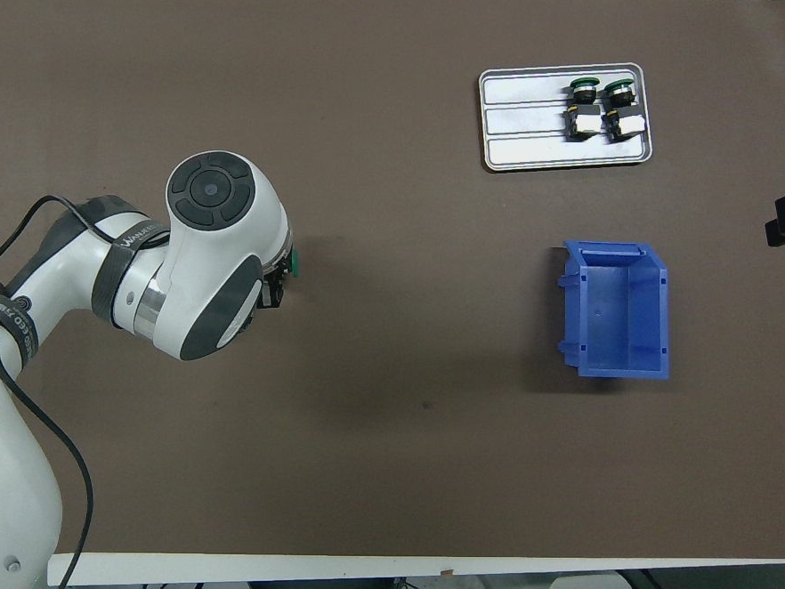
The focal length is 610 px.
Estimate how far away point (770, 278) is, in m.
0.85
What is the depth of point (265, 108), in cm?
87.6
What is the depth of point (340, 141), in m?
0.87
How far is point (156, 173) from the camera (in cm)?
86.5
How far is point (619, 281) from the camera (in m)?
0.85
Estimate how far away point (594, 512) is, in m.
0.82
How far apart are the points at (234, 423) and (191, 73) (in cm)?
50.1
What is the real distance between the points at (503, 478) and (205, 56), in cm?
72.5
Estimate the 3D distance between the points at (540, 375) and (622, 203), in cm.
27.1
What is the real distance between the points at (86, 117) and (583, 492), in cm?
86.5
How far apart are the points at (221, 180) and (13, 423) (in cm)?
22.6
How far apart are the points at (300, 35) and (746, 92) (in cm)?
64.8
